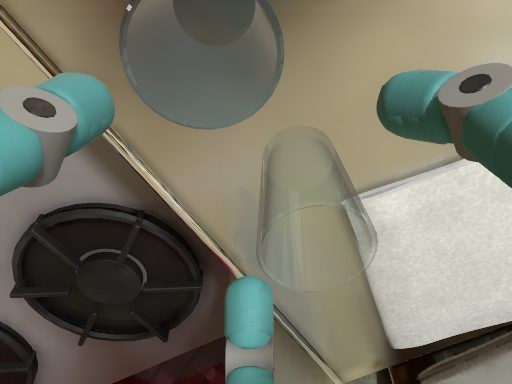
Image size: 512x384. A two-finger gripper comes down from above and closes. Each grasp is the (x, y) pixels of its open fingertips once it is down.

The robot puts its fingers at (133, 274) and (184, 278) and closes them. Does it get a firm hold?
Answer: No

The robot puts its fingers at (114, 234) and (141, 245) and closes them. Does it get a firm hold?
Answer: Yes

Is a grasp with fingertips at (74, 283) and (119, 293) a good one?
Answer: No

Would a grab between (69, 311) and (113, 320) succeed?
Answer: Yes

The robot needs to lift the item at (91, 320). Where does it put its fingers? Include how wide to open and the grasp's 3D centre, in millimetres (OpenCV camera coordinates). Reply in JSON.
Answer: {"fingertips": [[80, 312], [103, 319]], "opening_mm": 28, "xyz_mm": [-198, 149, 535]}

